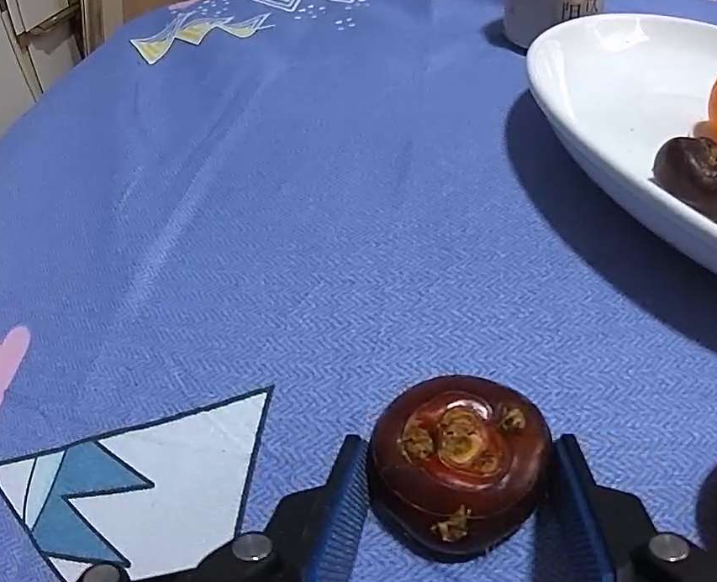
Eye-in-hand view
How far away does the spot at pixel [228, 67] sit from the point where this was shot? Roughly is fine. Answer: 32 centimeters.
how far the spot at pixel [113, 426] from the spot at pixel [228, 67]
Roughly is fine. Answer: 26 centimeters.
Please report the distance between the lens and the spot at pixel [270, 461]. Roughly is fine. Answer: 13 centimeters.
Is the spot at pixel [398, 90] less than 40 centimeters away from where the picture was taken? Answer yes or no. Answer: Yes.
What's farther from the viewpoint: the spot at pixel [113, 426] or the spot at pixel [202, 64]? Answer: The spot at pixel [202, 64].
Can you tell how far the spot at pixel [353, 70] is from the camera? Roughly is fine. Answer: 29 centimeters.
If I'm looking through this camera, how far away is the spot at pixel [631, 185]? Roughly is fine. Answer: 13 centimeters.
